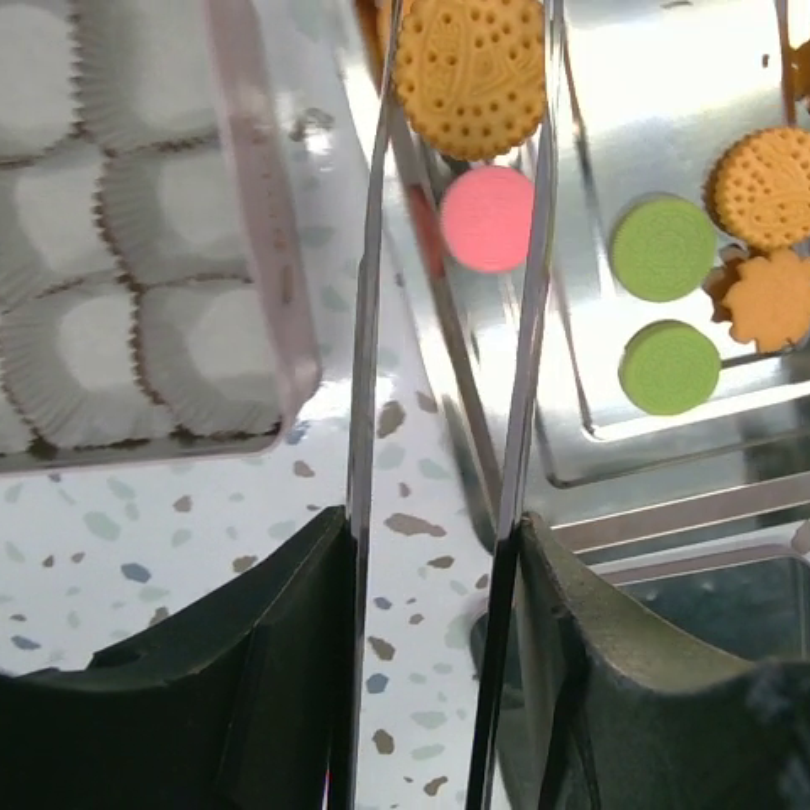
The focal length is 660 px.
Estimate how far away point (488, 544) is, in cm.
33.5
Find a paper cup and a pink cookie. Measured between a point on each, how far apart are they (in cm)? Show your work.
Paper cup: at (64, 341), depth ≈ 29.7 cm
Pink cookie: at (488, 201), depth ≈ 27.6 cm
Offset in the image plane ≈ 20.0 cm
Depth offset = 29.7 - 27.6 = 2.1 cm
Distance = sqrt(offset in the image plane^2 + depth offset^2) = sqrt(20.0^2 + 2.1^2) = 20.1 cm
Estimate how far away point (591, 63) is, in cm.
26.2
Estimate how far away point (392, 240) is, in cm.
28.4
